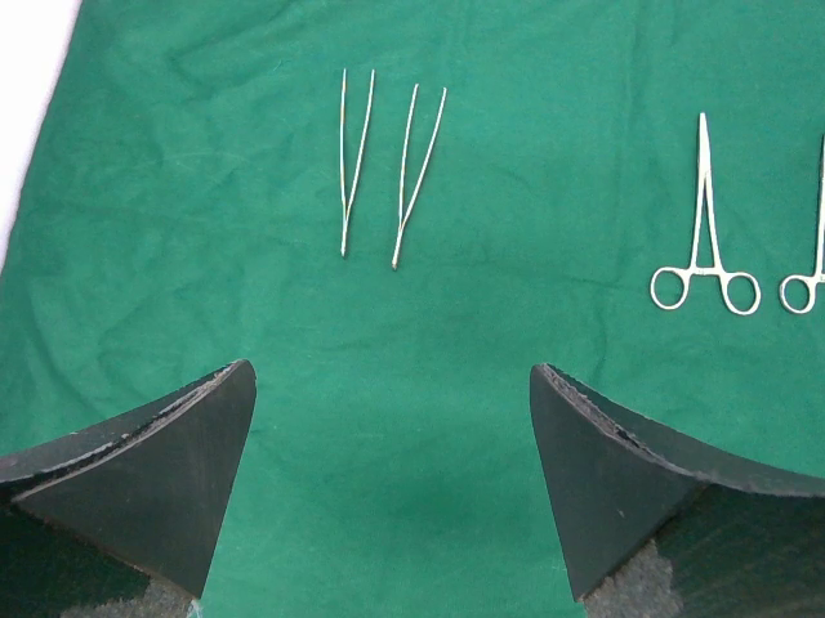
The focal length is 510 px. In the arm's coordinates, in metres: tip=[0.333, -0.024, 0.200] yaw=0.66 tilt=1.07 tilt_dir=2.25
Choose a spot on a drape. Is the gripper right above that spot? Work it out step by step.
Drape: pixel (387, 386)
Going straight down, the gripper lands at: (414, 392)
Offset right in the picture ~ -0.018 m
Offset up in the picture ~ 0.003 m
Picture right, in the arm's axes = (cos(yaw), sin(yaw)) = (cos(0.66), sin(0.66)) = (0.790, 0.613)
Picture up, in the arm's axes = (-sin(yaw), cos(yaw)) = (-0.613, 0.790)
Move = offset right * picture right + offset up * picture up = -0.018 * (0.790, 0.613) + 0.003 * (-0.613, 0.790) = (-0.016, -0.009) m
Goal = tip + move = (0.333, -0.024) + (-0.016, -0.009) = (0.317, -0.033) m
Length of the move = sqrt((-0.016)**2 + (-0.009)**2) = 0.018 m
Lined up (within 0.02 m)? 0.018 < 0.02, so yes
